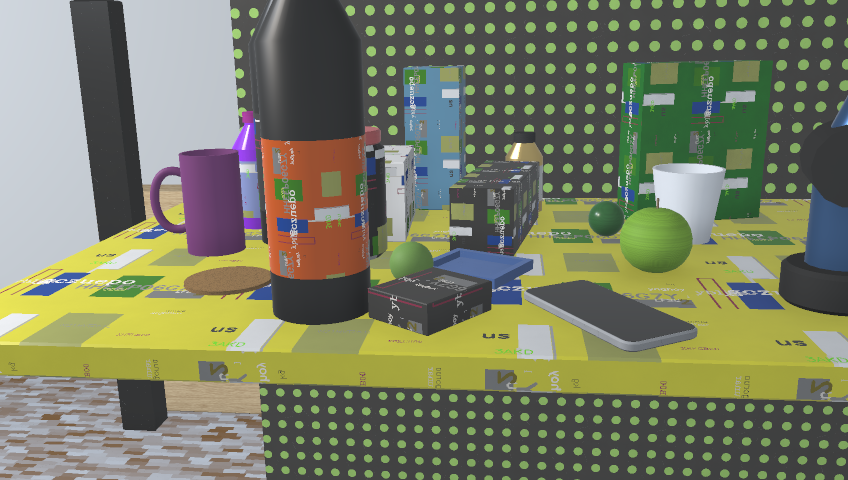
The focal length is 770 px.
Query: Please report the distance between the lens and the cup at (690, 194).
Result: 0.858 m
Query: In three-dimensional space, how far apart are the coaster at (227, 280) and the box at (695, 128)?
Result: 0.600 m
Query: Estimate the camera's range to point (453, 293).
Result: 0.635 m
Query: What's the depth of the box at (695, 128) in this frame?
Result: 0.963 m
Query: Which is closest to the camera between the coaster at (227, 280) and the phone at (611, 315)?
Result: The phone
